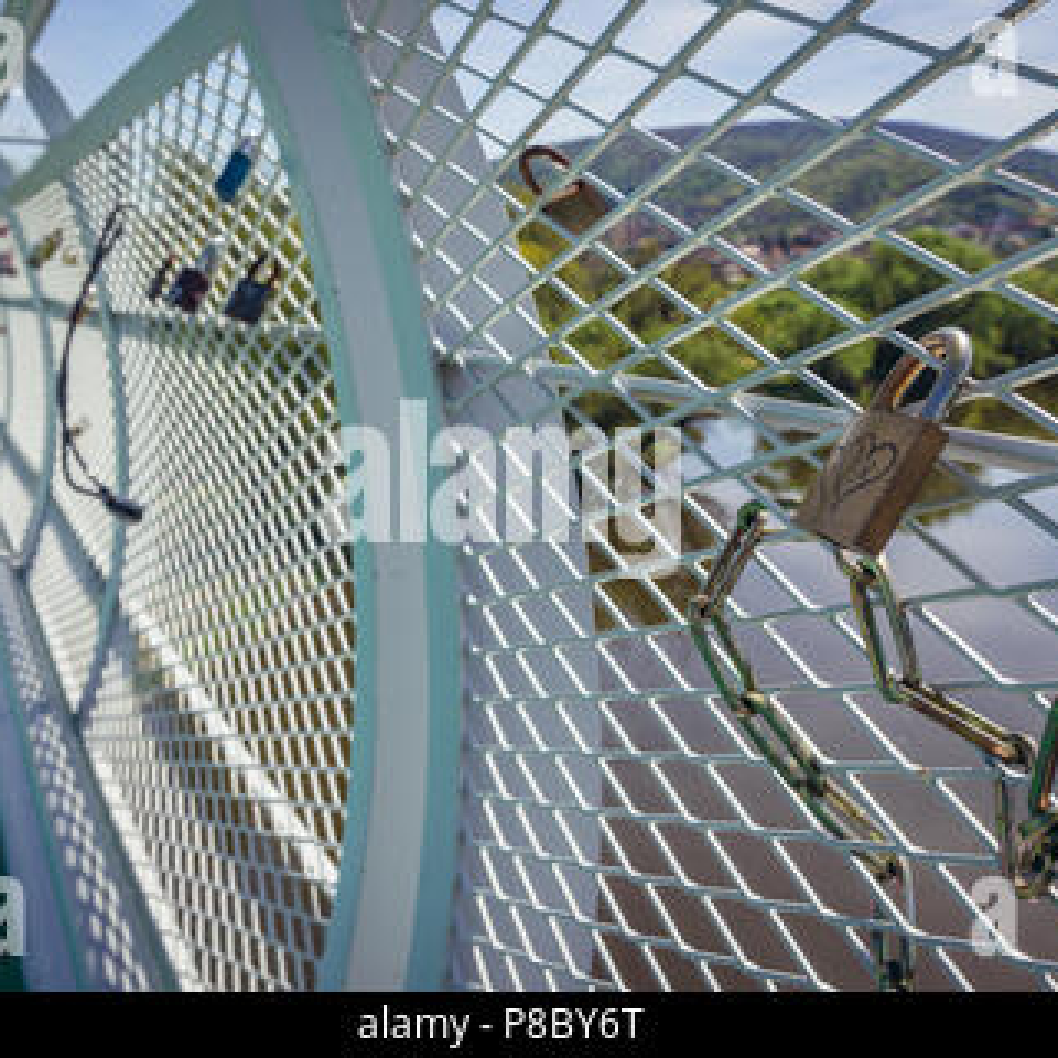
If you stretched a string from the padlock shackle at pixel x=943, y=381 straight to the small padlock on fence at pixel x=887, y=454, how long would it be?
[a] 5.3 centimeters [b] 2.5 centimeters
[b] 2.5 centimeters

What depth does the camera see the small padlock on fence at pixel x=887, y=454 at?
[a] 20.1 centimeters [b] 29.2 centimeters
[b] 29.2 centimeters

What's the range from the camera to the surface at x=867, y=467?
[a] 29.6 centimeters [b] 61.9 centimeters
[a] 29.6 centimeters

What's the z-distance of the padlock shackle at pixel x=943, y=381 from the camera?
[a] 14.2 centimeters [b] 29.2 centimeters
[b] 29.2 centimeters

